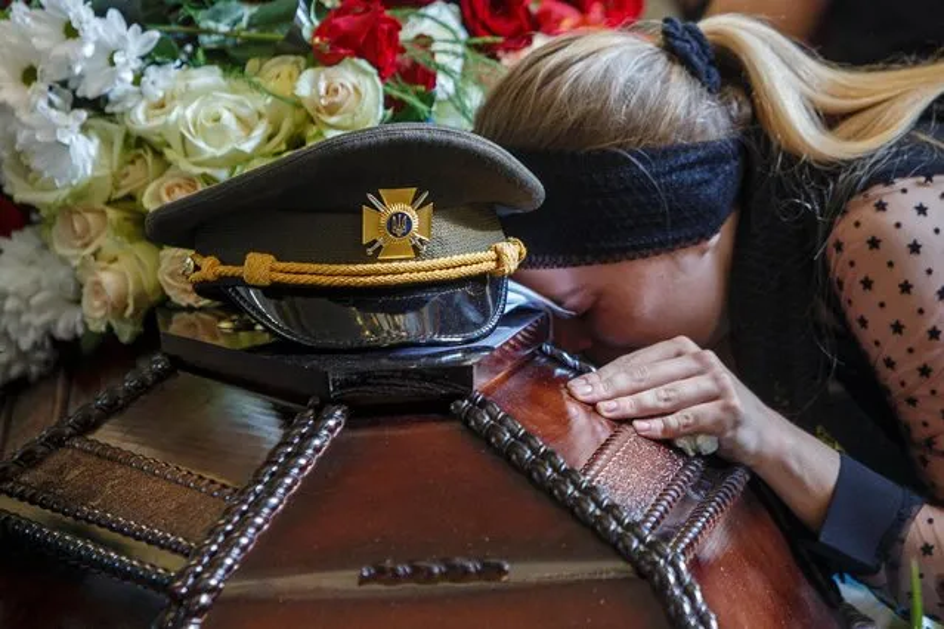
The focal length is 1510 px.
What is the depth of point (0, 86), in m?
1.220
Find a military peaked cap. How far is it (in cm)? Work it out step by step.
Position in the image: (362, 236)
Endpoints: (152, 239), (539, 204)
Apparent span = √((539 − 152)² + (239 − 204)²) = 389 px
Real span ≈ 25.5 cm
Depth = focal length × real span ÷ apparent span = 1510 × 25.5 ÷ 389 = 99.0 cm
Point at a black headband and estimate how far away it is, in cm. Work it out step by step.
Position in the image: (625, 201)
Endpoints: (504, 228), (737, 177)
Apparent span = √((737 − 504)² + (228 − 177)²) = 239 px
Real span ≈ 18.3 cm
Depth = focal length × real span ÷ apparent span = 1510 × 18.3 ÷ 239 = 115.6 cm
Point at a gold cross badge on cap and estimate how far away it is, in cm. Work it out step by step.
Position in the image: (398, 223)
Endpoints: (373, 254), (424, 192)
Apparent span = √((424 − 373)² + (254 − 192)²) = 80 px
Real span ≈ 5.3 cm
Depth = focal length × real span ÷ apparent span = 1510 × 5.3 ÷ 80 = 100.0 cm
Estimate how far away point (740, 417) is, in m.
1.076
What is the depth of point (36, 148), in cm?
121.8
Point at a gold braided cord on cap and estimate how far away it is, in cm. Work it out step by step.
Position in the image: (364, 273)
Endpoints: (192, 276), (523, 259)
Apparent span = √((523 − 192)² + (276 − 259)²) = 331 px
Real span ≈ 21.6 cm
Depth = focal length × real span ÷ apparent span = 1510 × 21.6 ÷ 331 = 98.5 cm
